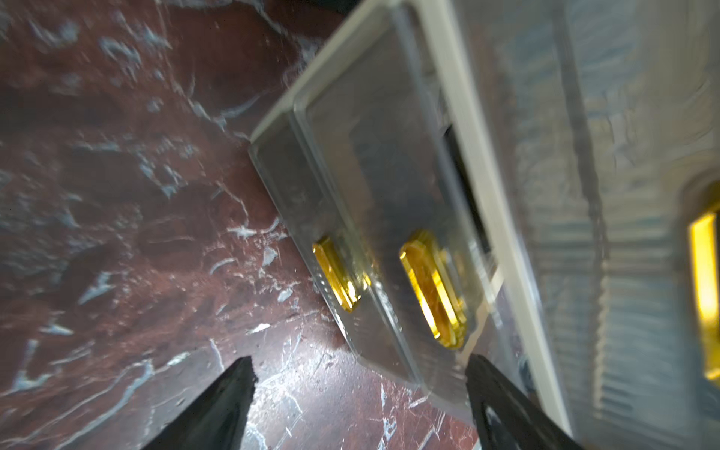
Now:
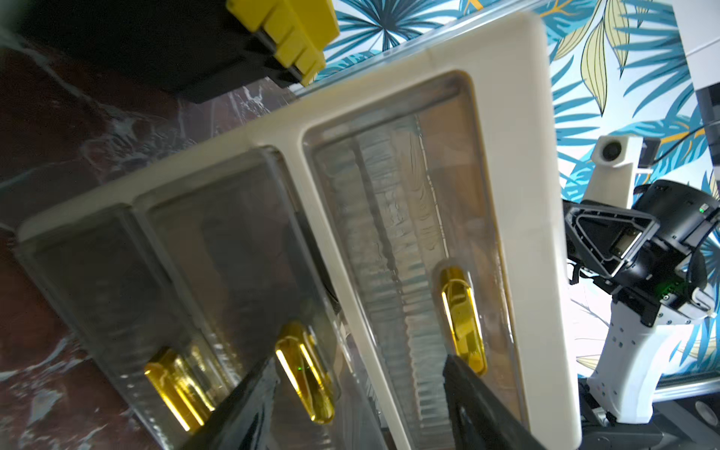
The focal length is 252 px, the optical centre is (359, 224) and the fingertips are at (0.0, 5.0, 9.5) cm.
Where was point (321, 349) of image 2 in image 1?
[455, 271]
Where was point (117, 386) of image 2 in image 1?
[304, 259]
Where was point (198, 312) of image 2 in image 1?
[344, 212]
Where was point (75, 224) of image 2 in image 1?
[270, 128]
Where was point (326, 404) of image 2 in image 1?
[452, 328]
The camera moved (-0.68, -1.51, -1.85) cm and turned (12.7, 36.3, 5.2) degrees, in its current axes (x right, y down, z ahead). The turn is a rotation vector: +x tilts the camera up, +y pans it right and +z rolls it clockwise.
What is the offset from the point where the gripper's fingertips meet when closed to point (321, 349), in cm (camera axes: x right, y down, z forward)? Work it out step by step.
In image 1: (455, 271)
Lens distortion: small
Corrected for the turn = (455, 271) rotated by (-12.7, -36.3, -5.2) degrees = (296, 329)
Disparity in x = 296 − 321 = -25 px
Pixels from centre = 296 − 359 = -63 px
Depth = (focal length × move right − pixels from centre × move ahead) ÷ disparity = (252 × (-0.68) − (-63) × (-1.85)) ÷ (-25) = (-171.36 − 116.55) ÷ (-25) = -287.91 ÷ (-25) = 11.5 cm
Right of the camera ≈ -1.7 cm
Down from the camera ≈ 5.3 cm
Offset = (right, down, depth) − fingertips = (-1.7, 5.3, 11.5) − (0.0, 5.0, 9.5) = (-1.7, 0.3, 2.0) cm
Between the fingers? no
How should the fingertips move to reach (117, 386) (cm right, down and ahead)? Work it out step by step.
In image 1: (304, 259)
Lens distortion: small
Corrected for the turn = (304, 259) rotated by (-12.7, -36.3, -5.2) degrees = (66, 373)
Disparity in x = 66 − 117 = -51 px
Pixels from centre = 66 − 359 = -293 px
Depth = (focal length × move right − pixels from centre × move ahead) ÷ disparity = (252 × (-0.68) − (-293) × (-1.85)) ÷ (-51) = (-171.36 − 542.05) ÷ (-51) = -713.41 ÷ (-51) = 14.0 cm
Right of the camera ≈ -13.5 cm
Down from the camera ≈ 8.5 cm
Offset = (right, down, depth) − fingertips = (-13.5, 8.5, 14.0) − (0.0, 5.0, 9.5) = (-13.5, 3.5, 4.5) cm
Between the fingers? no
